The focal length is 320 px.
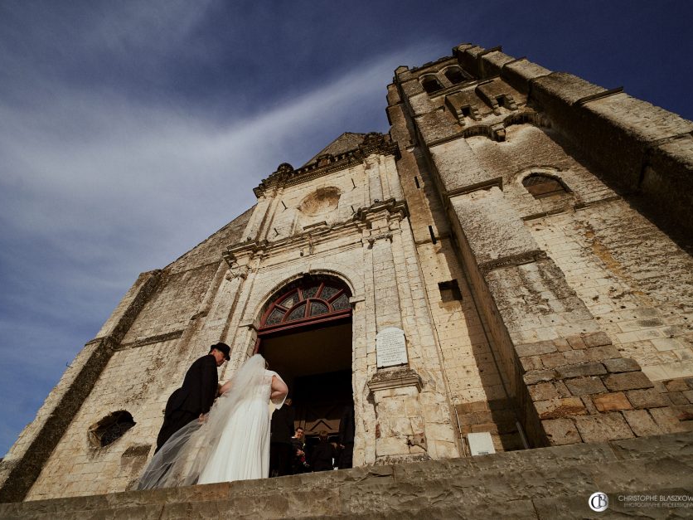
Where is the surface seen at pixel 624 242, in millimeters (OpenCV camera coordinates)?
(4659, -291, 5586)

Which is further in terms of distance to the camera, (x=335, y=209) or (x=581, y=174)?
(x=335, y=209)

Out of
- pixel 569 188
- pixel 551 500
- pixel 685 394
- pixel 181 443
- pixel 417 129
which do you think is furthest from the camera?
pixel 417 129

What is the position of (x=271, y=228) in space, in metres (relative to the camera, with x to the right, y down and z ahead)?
(-2.35, -0.97, 9.69)

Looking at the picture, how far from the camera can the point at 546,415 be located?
10.6 ft

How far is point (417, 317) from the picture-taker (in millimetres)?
5421

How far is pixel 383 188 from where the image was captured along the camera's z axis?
897 cm

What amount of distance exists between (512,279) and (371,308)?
2342 millimetres

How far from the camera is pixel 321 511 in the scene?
6.79ft

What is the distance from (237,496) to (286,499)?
1.28 feet

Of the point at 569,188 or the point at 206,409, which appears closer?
the point at 206,409

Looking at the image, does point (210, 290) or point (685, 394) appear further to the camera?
point (210, 290)

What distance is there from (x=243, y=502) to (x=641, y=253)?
21.5ft

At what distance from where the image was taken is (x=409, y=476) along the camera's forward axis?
214 cm

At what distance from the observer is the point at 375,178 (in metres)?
9.47

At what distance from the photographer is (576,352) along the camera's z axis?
3.62 metres

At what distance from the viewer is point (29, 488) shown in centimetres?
589

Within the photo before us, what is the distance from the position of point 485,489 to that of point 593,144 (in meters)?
8.12

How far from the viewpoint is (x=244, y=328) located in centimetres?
660

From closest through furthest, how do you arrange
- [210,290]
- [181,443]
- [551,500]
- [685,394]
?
[551,500] < [181,443] < [685,394] < [210,290]

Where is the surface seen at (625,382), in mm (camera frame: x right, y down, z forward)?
(2707, 1197, 3236)

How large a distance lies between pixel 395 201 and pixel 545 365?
194 inches

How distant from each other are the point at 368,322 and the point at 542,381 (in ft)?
9.00
